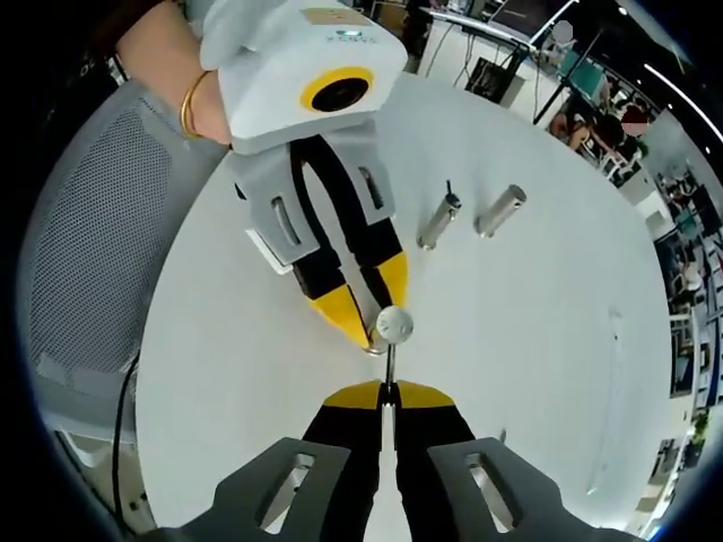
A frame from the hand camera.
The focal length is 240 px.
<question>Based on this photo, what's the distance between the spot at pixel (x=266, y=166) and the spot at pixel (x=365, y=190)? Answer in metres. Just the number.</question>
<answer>0.055</answer>
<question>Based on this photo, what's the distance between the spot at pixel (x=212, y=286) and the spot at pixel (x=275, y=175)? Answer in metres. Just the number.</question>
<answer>0.126</answer>
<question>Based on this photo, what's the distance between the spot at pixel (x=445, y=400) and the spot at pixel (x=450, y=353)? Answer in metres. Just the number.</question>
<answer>0.105</answer>
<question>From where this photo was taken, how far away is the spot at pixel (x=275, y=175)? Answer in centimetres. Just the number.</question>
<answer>10.0</answer>
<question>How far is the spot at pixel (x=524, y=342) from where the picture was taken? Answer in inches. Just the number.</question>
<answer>7.6</answer>
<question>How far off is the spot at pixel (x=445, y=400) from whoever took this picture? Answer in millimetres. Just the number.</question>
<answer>82</answer>
